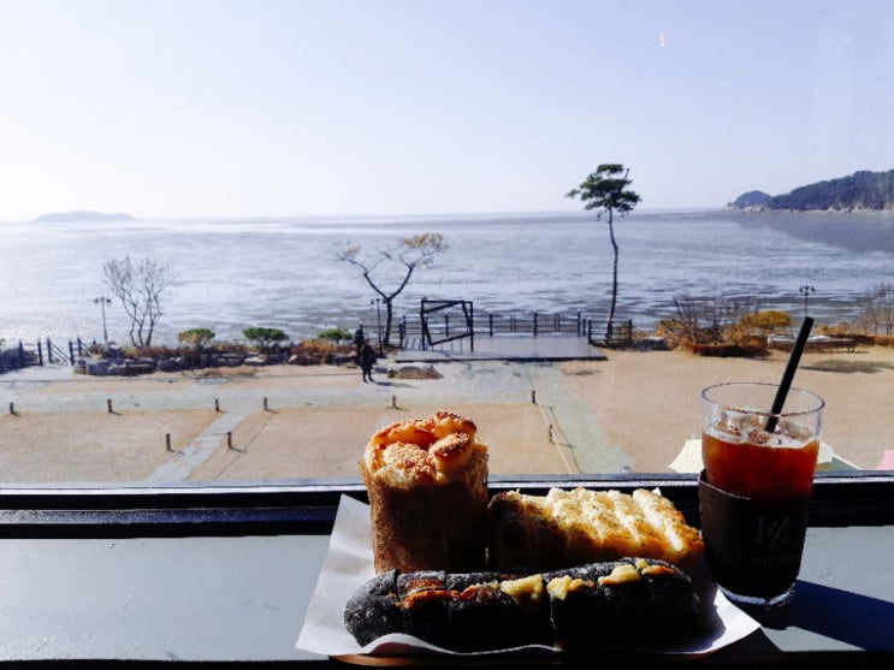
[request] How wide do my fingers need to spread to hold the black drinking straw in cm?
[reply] 0.7 cm
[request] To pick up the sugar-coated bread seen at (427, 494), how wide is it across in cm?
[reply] 7.9 cm
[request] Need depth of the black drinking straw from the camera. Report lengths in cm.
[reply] 64.9 cm
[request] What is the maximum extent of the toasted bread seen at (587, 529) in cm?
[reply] 14.1 cm
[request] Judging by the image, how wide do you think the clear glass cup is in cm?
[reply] 7.2 cm
